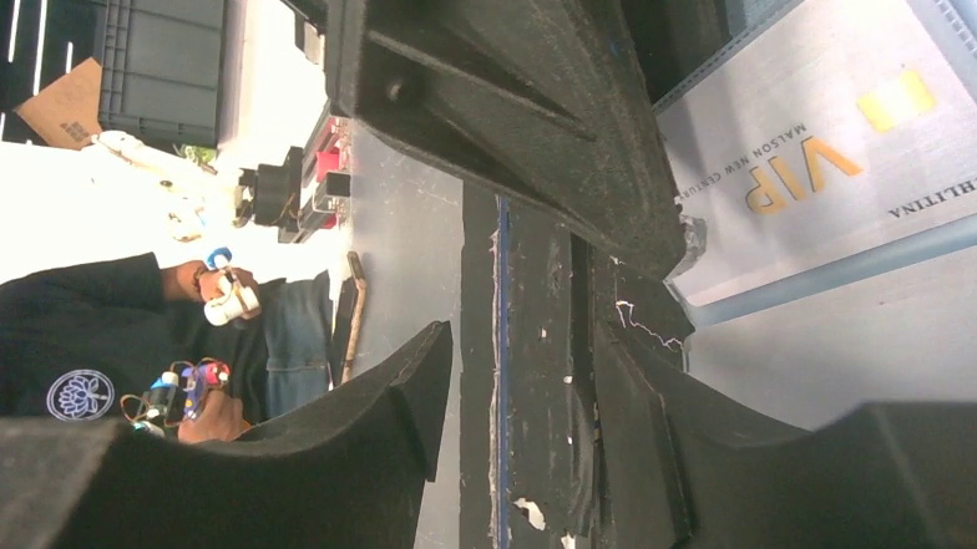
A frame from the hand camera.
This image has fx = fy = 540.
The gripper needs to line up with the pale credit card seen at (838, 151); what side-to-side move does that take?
73 mm right

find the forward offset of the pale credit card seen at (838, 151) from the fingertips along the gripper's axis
17 mm

